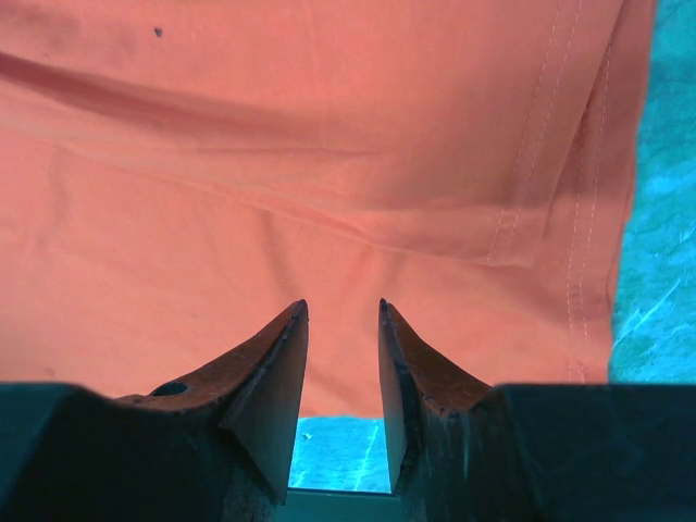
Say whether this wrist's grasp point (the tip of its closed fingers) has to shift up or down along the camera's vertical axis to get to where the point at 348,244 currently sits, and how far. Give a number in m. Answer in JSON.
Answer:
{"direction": "up", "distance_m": 0.026}

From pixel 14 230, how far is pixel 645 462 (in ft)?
0.99

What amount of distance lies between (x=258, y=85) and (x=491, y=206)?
109mm

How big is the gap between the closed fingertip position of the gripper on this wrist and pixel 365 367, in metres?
0.12

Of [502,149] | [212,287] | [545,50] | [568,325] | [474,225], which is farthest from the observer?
[212,287]

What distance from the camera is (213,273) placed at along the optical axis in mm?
233

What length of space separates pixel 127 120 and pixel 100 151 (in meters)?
0.03

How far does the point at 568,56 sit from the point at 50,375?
15.19 inches

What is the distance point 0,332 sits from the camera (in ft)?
0.98

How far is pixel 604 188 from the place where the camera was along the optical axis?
17.1 centimetres

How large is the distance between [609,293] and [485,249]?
6.2cm

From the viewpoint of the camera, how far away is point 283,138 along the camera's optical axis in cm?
18.2

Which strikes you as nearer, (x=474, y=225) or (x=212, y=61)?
(x=212, y=61)

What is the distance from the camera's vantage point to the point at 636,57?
0.14 metres

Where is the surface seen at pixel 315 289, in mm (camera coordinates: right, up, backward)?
(-22, -16, -227)

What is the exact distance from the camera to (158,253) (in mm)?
232

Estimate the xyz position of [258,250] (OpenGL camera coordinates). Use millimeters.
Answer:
(-50, 4, -219)

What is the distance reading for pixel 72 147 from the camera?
203 mm

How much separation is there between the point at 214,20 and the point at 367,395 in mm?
216

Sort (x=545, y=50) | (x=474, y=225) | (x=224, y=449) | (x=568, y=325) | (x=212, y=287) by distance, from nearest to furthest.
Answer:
1. (x=224, y=449)
2. (x=545, y=50)
3. (x=474, y=225)
4. (x=568, y=325)
5. (x=212, y=287)

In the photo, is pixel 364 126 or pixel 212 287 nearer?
pixel 364 126

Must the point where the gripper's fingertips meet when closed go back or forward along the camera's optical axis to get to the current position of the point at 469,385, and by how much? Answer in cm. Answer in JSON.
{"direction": "back", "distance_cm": 7.1}

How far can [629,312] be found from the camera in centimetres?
20.2

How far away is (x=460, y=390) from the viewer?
75 mm

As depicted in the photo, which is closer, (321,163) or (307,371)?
(321,163)

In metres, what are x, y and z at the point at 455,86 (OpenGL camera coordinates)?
(0.037, 0.065, -0.159)

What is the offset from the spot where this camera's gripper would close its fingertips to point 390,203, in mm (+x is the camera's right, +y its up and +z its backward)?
(21, 43, -42)
